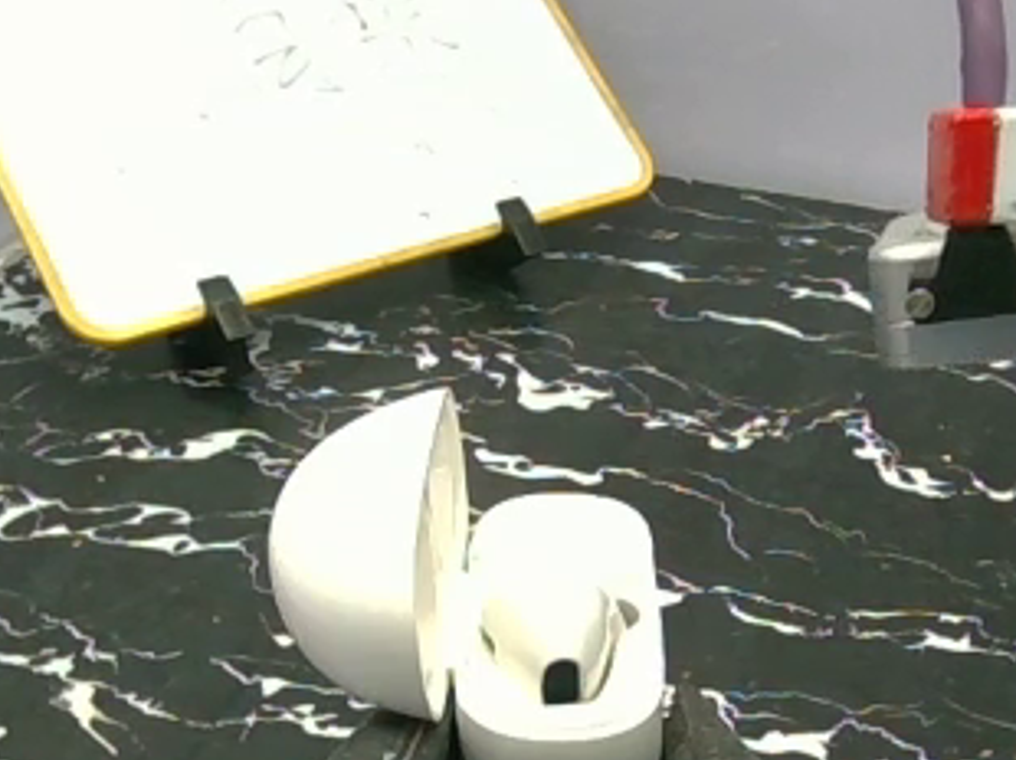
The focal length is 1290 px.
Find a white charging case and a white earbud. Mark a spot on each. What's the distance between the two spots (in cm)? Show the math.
White charging case: pixel (385, 571), depth ≈ 11.7 cm
White earbud: pixel (552, 627), depth ≈ 12.8 cm
Gap across the image ≈ 1.6 cm
Depth gap = 12.8 − 11.7 = 1.1 cm
Total distance = √(gap across the image² + depth gap²) = √(1.6² + 1.1²) = 1.9 cm
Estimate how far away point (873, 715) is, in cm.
39.7
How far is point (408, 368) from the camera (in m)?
0.55
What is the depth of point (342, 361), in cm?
55.8
